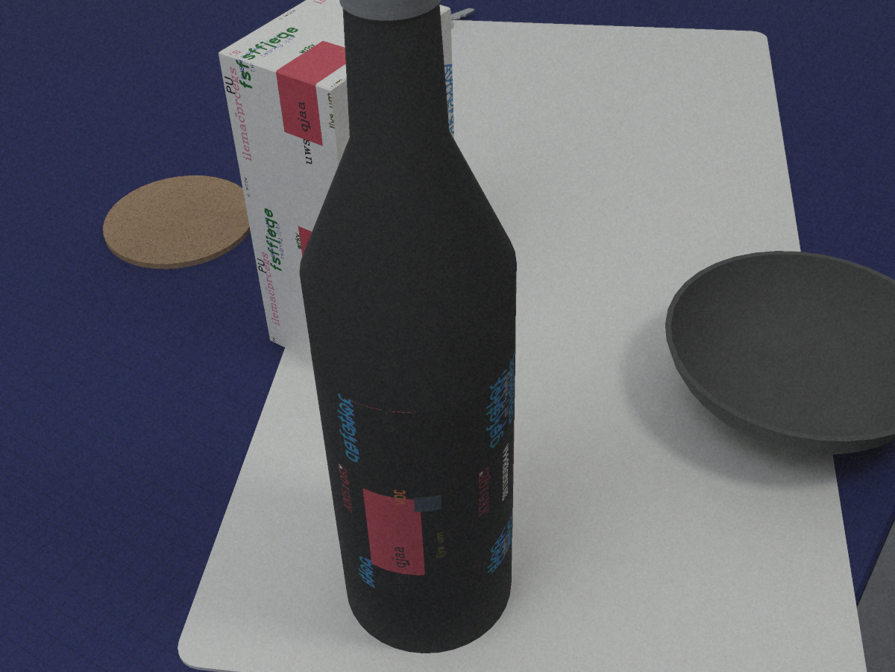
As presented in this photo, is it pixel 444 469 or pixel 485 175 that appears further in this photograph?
pixel 485 175

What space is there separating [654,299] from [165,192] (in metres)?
0.335

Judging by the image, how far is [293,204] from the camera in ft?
1.821

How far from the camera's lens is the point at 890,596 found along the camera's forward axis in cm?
123.2

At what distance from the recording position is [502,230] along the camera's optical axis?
385 mm

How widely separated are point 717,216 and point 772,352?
13.4 centimetres

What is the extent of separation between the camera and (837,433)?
57.1 cm

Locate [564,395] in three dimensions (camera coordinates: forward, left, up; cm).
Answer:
(60.3, -6.3, -3.2)

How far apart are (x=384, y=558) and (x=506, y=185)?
36.6 centimetres

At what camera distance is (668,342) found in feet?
1.872

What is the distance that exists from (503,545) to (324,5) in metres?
0.278

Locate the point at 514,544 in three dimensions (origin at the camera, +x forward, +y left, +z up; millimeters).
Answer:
(530, -32, -99)

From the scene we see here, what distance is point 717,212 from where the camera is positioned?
72.3 centimetres

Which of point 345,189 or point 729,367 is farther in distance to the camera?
point 729,367

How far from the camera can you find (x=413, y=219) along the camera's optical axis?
0.352 metres

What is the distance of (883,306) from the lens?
60.6cm
